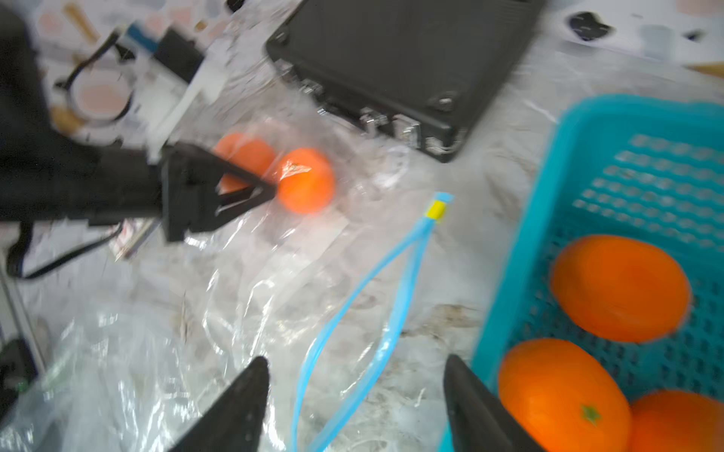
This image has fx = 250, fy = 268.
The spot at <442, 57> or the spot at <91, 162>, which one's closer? the spot at <91, 162>
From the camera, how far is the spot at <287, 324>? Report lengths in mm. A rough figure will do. about 285 mm
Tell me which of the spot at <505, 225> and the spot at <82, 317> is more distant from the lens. the spot at <82, 317>
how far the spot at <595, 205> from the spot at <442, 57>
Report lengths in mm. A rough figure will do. about 197 mm
